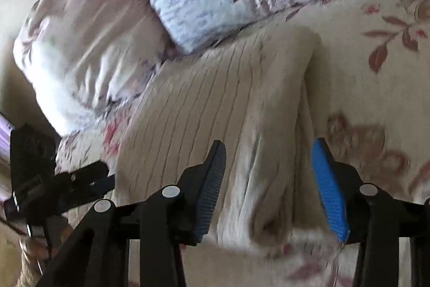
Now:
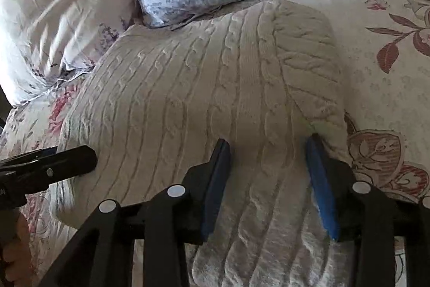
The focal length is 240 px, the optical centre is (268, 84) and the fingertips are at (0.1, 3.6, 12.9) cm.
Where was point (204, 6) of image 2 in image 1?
[225, 32]
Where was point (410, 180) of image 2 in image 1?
[391, 164]
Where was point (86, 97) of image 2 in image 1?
[133, 122]
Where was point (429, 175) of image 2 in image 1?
[408, 159]
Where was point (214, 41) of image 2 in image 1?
[221, 70]
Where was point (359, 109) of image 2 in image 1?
[351, 109]
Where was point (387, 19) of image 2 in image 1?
[379, 21]
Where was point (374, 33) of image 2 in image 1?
[367, 37]
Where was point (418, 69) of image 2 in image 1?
[405, 66]
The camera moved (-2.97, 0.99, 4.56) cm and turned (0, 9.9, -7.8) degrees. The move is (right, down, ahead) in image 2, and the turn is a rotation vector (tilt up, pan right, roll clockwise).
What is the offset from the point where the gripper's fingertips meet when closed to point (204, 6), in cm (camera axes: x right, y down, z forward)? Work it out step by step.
Match in image 1: (225, 32)
Lens distortion: too large to triangulate
Estimated depth ~ 29.6 cm
Right of the camera ~ -8.4 cm
Down from the camera ~ -10.3 cm
From the fingertips = (right, down, depth) - fingertips = (-8.4, -10.3, 29.6) - (0.1, 3.6, 12.9) = (-8.5, -13.9, 16.7) cm
Between the fingers? no
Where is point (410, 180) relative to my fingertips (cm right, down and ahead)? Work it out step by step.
Match in image 1: (391, 164)
Lens distortion: too large to triangulate
Estimated depth ~ 11.2 cm
Right of the camera ~ 8.2 cm
Down from the camera ~ 5.5 cm
From the fingertips = (right, down, depth) - fingertips = (8.2, 5.5, 11.2) - (0.1, 3.6, 12.9) = (8.1, 1.9, -1.7) cm
Between the fingers? no
